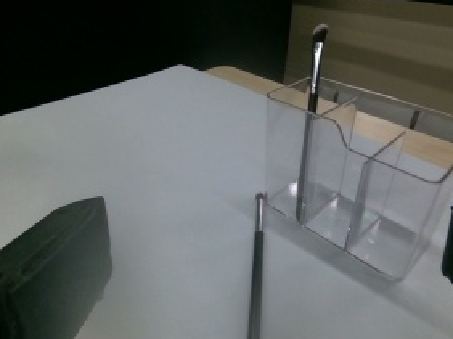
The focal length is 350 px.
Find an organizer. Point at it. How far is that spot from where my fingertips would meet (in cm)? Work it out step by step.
Where the fingertips would meet: at (272, 205), depth: about 11.2 cm
Organizer: at (379, 200), depth: about 21.8 cm
Forward = object depth - fingertip depth = 21.8 - 11.2 = 10.6 cm
Right of the fingertips: about 7.5 cm
Down from the fingertips: about 0.3 cm
Distance = sqrt(forward^2 + right^2 + down^2) = sqrt(10.6^2 + 7.5^2 + 0.3^2) = 13.0 cm
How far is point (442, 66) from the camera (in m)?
1.27
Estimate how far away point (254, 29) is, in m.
1.17
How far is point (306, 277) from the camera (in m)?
0.24
